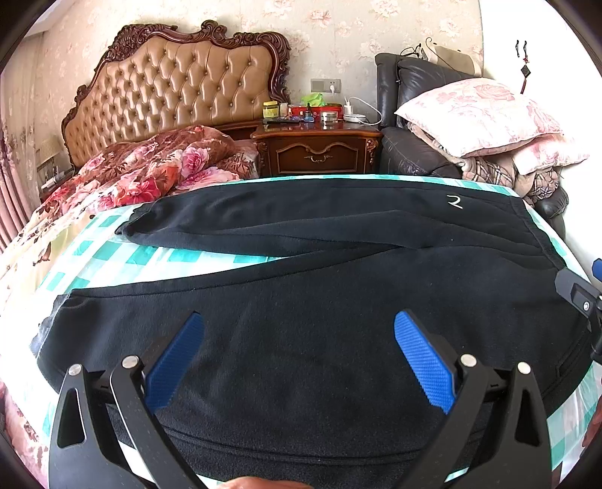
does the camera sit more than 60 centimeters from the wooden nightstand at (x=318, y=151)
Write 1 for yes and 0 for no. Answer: 1
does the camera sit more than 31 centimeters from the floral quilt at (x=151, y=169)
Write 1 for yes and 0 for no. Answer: 1
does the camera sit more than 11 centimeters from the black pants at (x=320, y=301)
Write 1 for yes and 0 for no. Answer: 1
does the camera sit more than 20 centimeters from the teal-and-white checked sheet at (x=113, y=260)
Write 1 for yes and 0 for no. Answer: 1
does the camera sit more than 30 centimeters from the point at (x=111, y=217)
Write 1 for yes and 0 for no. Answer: 1
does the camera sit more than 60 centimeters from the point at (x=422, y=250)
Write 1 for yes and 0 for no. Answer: 0
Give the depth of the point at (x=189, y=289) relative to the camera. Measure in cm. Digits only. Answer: 25.1
